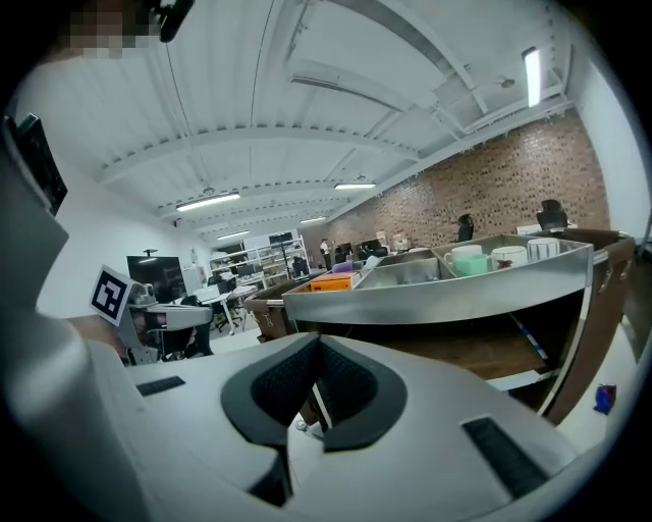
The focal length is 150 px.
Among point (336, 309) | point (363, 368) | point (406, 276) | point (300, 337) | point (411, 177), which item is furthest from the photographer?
point (411, 177)

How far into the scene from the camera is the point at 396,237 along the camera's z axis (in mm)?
3799

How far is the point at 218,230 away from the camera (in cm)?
393.6

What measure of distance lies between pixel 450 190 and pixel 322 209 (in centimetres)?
343.2

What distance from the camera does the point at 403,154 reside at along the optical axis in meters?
2.62

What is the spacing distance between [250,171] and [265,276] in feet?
9.45

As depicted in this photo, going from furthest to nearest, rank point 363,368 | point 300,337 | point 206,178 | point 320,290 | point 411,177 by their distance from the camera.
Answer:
1. point 411,177
2. point 206,178
3. point 320,290
4. point 300,337
5. point 363,368

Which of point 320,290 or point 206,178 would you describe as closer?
point 320,290

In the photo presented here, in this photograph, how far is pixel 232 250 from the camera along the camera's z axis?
415.3 centimetres

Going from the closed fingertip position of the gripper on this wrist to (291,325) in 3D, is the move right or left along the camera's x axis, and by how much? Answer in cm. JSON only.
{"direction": "left", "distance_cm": 8.9}

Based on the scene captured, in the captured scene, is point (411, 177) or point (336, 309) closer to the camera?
point (336, 309)

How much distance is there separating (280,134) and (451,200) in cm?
341.6

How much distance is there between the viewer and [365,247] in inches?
96.47

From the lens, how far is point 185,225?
10.844ft

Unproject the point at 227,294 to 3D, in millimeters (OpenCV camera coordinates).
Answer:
(-2064, 747, 2958)

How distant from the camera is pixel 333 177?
11.838 feet

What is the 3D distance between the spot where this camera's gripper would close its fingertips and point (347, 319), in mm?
246

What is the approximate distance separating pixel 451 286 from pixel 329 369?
249 millimetres

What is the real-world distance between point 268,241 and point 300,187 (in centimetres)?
178.2

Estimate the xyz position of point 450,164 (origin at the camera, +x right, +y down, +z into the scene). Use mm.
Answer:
(2637, -1968, 2351)

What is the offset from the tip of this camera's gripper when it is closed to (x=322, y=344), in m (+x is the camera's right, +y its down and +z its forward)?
(0.006, 0.003, -0.012)

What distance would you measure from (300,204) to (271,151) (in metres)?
2.23

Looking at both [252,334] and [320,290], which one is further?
[252,334]

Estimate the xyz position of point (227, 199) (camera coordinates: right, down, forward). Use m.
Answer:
(-1.757, -1.100, 2.448)

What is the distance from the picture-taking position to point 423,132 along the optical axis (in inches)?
80.73

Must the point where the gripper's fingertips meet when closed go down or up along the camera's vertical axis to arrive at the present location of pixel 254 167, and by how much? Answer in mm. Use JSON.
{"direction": "up", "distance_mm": 1710}

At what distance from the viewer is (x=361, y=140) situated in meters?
2.17
